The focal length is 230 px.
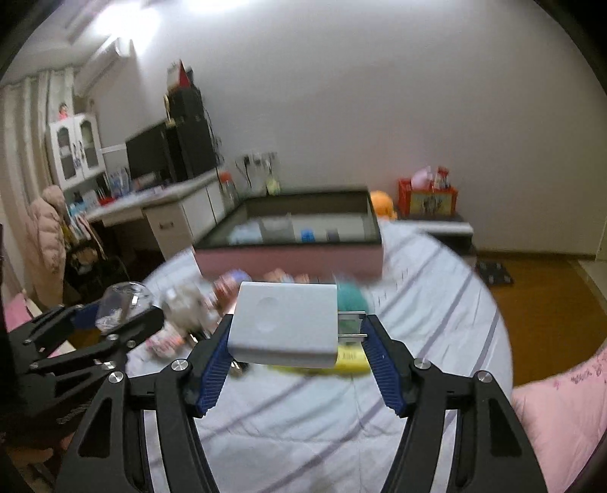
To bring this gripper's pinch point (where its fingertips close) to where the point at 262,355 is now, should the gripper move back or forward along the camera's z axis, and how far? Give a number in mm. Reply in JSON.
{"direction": "back", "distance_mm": 34}

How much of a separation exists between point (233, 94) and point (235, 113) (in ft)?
0.43

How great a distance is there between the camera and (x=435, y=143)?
109.3 cm

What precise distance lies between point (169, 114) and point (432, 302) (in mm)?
1498

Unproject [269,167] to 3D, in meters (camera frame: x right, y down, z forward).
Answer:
(-0.182, -0.581, 1.387)

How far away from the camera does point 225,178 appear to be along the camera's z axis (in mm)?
1363

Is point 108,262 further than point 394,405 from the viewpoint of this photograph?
Yes

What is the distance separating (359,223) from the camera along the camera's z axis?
17.57 inches

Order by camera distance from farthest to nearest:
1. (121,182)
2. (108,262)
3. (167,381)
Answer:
(121,182)
(108,262)
(167,381)

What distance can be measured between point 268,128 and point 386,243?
4.057ft

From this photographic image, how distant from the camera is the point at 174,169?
115.9 centimetres

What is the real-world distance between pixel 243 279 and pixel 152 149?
5.304 ft

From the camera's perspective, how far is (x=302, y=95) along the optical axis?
1116 mm

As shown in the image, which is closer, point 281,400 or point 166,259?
point 281,400

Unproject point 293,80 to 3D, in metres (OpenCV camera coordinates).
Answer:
(-0.032, -1.050, 1.070)

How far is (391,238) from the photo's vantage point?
14.94 inches

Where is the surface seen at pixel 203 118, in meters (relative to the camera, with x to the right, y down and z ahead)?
(-0.594, -0.890, 1.188)

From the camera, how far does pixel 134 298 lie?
142mm

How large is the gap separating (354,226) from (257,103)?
1.22 metres

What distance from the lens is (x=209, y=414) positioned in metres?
0.16

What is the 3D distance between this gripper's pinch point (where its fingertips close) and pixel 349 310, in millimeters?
106

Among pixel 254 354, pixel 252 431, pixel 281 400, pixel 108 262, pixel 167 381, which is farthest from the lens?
pixel 108 262

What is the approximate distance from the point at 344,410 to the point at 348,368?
0.132 feet

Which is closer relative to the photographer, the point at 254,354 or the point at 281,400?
the point at 254,354

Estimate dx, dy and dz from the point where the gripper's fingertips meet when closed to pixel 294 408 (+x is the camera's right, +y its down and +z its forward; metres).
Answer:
(-0.004, 0.088, 0.039)

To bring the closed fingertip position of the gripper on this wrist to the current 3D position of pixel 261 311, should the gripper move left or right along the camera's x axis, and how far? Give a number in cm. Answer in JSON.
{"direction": "left", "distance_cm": 1.9}

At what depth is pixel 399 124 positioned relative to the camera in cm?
109.7
